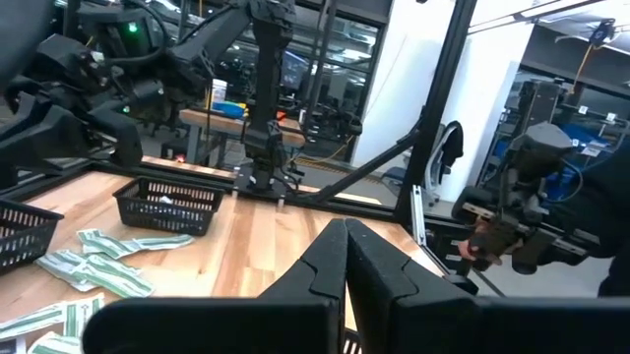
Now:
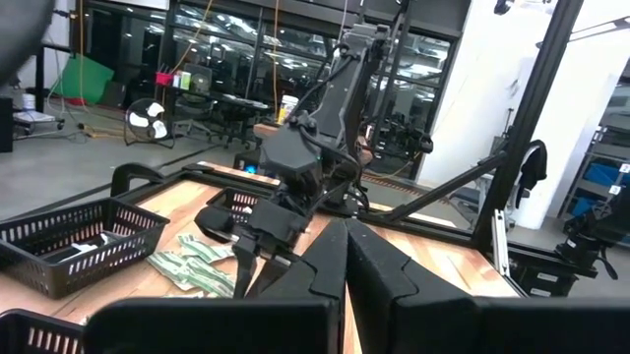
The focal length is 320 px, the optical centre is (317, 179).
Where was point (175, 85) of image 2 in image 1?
hidden
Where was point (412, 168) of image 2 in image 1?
[347, 151]
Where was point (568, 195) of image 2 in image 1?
[482, 170]
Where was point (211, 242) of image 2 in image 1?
[120, 236]
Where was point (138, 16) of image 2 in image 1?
out of view
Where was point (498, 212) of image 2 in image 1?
[416, 187]
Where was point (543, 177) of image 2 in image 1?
[461, 155]
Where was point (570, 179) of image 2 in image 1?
[483, 156]
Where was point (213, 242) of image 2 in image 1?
[122, 236]
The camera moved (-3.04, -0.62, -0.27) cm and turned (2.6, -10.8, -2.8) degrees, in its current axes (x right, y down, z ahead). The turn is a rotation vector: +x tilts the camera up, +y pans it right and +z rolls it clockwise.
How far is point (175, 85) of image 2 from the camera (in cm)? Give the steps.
In image 1: hidden, so can't triangulate
Depth ≈ 349.8 cm
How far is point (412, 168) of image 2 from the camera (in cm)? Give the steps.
In image 1: (347, 151)
Lens distortion: small
Corrected for the turn = (347, 151) rotated by (-2.6, 10.8, 2.8) degrees = (411, 168)
Disparity in x = 411 − 412 = -1 px, too small to triangulate
Depth ≈ 361.9 cm
